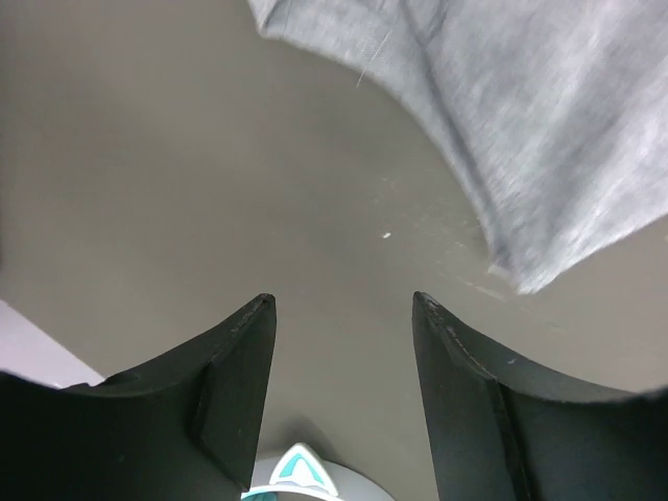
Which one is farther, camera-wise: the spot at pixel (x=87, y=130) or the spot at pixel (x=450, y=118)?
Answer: the spot at pixel (x=87, y=130)
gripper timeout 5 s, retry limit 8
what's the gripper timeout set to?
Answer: The gripper timeout is 5 s.
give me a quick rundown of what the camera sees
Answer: A plain grey-brown surface with a piece of light grey fabric lying at the top right. Two dark gripper fingers come in from the bottom corners, with a white and teal part between them at the bottom edge. There are a few small pale specks on the surface near the middle.
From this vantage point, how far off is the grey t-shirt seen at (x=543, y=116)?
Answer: 15.9 centimetres
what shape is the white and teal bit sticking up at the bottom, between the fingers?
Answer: roughly triangular
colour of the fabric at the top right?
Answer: light grey
